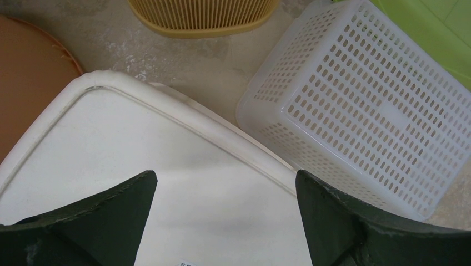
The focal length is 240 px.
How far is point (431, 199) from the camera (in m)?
0.332
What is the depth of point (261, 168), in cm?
20.4
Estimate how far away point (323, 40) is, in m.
0.302
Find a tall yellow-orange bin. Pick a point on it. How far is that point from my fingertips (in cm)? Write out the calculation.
Where the fingertips would meet: pixel (227, 174), depth ~ 14.8 cm
Tall yellow-orange bin: pixel (180, 19), depth ~ 32.1 cm
Forward = object depth - fingertip depth = 32.1 - 14.8 = 17.3 cm
Right of the fingertips ~ -7.1 cm
Down from the fingertips ~ -18.2 cm
Straight-line distance = sqrt(forward**2 + right**2 + down**2) = sqrt(17.3**2 + (-7.1)**2 + (-18.2)**2) = 26.1 cm
